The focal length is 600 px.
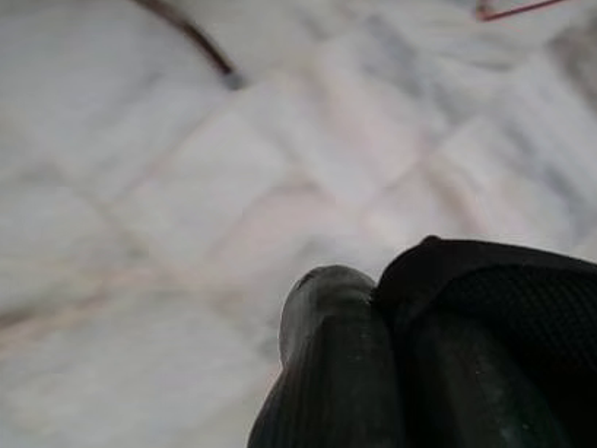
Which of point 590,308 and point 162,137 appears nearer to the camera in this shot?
point 590,308

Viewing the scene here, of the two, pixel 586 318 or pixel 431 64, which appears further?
pixel 431 64

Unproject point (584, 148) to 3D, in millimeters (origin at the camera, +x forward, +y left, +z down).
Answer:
(1013, -507, -135)

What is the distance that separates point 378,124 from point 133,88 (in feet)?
1.216

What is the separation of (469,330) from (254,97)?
86.9cm

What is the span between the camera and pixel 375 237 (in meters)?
0.838

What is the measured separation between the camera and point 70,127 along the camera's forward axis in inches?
33.03

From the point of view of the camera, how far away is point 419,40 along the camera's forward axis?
105.1 cm

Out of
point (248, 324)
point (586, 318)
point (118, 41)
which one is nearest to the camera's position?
point (586, 318)

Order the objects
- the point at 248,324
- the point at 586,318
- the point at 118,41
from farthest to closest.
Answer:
the point at 118,41 > the point at 248,324 > the point at 586,318

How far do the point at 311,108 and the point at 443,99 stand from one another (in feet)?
0.779

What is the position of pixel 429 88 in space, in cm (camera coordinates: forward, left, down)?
(99.7, -22.4, -23.0)

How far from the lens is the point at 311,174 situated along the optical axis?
34.08 inches

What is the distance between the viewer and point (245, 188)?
838 millimetres

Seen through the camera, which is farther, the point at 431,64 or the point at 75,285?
the point at 431,64

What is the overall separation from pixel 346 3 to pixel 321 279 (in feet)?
3.436

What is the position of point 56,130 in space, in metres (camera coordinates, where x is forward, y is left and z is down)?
(0.835, 0.329, -0.127)

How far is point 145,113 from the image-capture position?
86.3 cm

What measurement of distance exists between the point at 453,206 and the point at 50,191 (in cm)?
57.0

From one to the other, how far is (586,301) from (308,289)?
0.038 metres

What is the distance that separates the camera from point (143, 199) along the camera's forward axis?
81.3 cm

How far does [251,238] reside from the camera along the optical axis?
80.9cm

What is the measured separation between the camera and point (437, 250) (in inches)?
3.09
